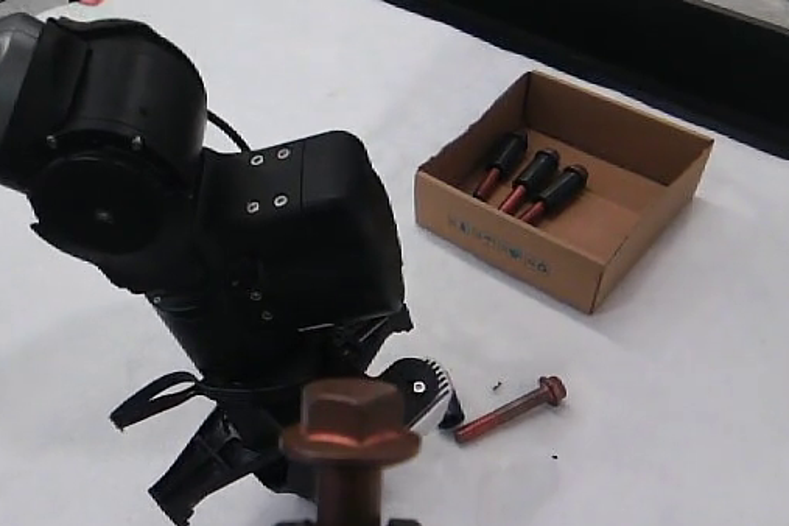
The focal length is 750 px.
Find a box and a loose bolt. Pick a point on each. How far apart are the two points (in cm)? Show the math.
Box: at (523, 254), depth ≈ 50.8 cm
Loose bolt: at (511, 408), depth ≈ 46.3 cm
Gap across the image ≈ 10.1 cm
Depth gap = 50.8 - 46.3 = 4.5 cm
Straight-line distance = √(gap across the image² + depth gap²) = √(10.1² + 4.5²) = 11.1 cm
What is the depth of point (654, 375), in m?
0.476
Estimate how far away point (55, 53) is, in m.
0.239
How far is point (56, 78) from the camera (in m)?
0.238
